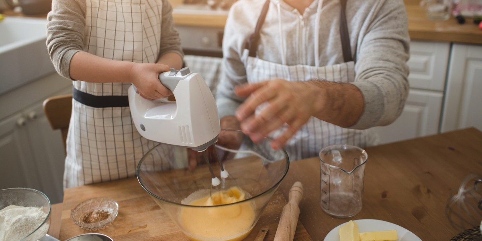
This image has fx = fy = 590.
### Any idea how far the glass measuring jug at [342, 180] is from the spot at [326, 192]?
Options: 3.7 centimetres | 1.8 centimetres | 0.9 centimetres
3.7 centimetres

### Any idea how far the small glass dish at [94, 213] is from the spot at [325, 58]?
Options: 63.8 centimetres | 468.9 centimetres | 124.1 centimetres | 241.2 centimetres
63.8 centimetres

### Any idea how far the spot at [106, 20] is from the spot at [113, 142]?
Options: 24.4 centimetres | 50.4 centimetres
24.4 centimetres

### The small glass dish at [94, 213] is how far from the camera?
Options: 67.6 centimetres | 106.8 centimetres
106.8 centimetres

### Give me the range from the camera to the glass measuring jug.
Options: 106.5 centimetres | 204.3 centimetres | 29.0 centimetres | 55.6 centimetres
106.5 centimetres

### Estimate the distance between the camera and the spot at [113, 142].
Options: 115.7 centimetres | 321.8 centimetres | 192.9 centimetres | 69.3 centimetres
115.7 centimetres

